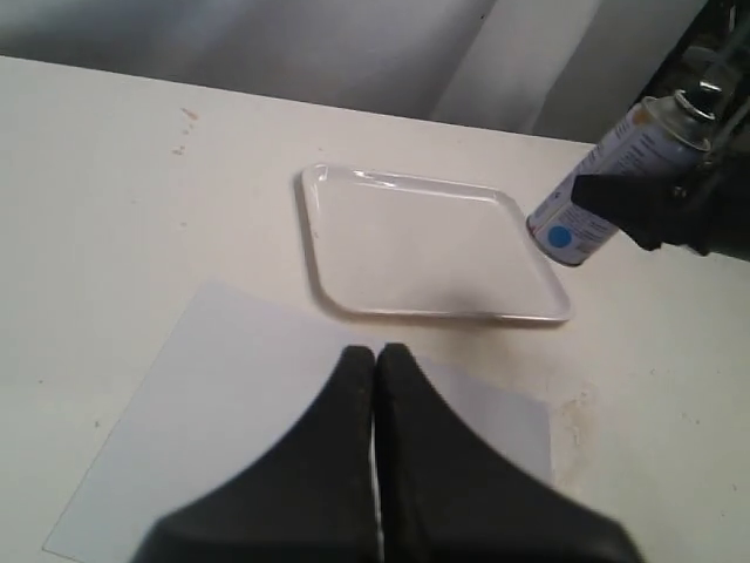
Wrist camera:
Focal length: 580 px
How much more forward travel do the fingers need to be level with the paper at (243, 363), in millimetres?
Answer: 262 mm
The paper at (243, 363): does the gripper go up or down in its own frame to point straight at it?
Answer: down
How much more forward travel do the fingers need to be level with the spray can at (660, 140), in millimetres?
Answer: 256 mm
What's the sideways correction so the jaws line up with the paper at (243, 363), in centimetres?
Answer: 9.5 cm left
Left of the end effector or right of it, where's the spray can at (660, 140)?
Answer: right
